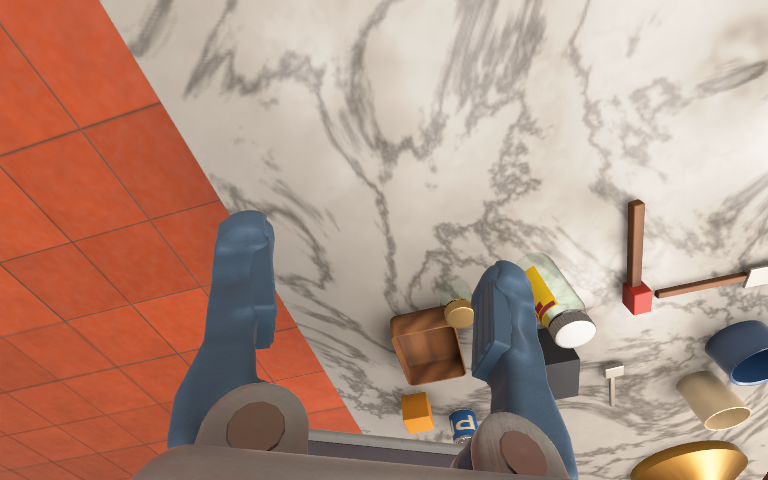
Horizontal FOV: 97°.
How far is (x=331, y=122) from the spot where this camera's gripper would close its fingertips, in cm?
30.3

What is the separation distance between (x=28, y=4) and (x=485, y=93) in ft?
4.656

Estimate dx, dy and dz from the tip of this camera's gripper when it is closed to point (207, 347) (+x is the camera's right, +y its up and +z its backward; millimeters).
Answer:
(-35, -15, 53)

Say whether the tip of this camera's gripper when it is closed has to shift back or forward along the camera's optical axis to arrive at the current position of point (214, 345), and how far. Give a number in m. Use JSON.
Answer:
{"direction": "back", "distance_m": 0.052}

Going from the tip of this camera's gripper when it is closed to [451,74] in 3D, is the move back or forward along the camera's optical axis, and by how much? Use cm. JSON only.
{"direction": "forward", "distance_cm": 23.9}

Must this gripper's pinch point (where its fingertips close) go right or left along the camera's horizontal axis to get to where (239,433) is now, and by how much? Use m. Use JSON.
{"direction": "left", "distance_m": 0.022}

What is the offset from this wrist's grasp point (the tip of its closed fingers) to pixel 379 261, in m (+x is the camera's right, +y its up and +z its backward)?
(-0.005, -0.024, -0.371)

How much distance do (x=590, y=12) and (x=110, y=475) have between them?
12.390 feet

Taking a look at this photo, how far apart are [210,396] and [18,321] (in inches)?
96.29

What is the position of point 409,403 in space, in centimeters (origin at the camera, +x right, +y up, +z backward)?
(4.9, -31.4, -65.8)

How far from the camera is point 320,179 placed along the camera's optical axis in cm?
42.2

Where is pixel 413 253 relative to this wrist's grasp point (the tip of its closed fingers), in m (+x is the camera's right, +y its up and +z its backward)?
(0.043, -0.012, -0.365)

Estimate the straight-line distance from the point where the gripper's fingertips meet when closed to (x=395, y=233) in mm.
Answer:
346

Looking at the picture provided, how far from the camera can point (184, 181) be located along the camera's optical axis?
1318 millimetres

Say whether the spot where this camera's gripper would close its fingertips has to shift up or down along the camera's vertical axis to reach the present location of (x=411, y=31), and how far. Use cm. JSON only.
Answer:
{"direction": "up", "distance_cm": 21.4}

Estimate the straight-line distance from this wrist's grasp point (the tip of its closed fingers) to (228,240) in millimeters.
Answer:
50

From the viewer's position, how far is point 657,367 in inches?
25.50

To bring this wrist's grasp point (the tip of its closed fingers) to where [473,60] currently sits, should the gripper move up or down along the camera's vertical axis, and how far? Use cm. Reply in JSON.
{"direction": "up", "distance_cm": 19.3}

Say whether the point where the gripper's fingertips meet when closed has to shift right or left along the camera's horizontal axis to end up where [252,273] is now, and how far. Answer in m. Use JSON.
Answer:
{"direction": "left", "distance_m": 0.033}

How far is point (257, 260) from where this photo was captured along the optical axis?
3.72 inches
